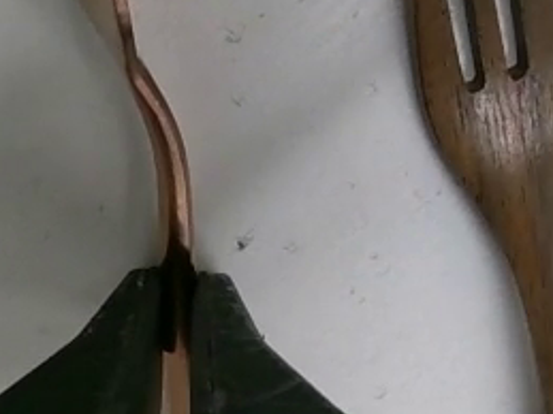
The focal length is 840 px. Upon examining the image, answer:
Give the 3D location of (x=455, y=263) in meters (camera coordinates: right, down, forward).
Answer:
(0.033, 0.010, 0.157)

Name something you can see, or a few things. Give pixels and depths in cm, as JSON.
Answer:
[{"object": "brown wooden fork", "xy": [502, 80], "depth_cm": 13.6}]

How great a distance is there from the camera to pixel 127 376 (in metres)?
0.094

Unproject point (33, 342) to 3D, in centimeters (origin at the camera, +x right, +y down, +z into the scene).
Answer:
(-4.5, 2.5, 15.2)

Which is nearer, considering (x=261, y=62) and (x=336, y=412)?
(x=336, y=412)

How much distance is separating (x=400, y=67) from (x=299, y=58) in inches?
0.65

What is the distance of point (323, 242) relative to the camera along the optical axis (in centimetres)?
15.0

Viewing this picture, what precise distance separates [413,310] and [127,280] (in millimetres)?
57

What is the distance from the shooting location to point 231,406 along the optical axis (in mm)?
84

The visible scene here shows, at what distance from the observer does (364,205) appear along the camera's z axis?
0.484 ft

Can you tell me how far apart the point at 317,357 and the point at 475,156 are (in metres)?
0.050

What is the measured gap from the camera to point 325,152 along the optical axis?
141mm

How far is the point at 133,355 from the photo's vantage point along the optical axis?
100 millimetres

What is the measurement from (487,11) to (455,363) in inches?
2.85

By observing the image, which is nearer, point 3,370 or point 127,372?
point 127,372

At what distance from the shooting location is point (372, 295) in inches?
6.22

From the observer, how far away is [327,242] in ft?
0.493

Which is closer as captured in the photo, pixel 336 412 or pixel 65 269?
pixel 336 412
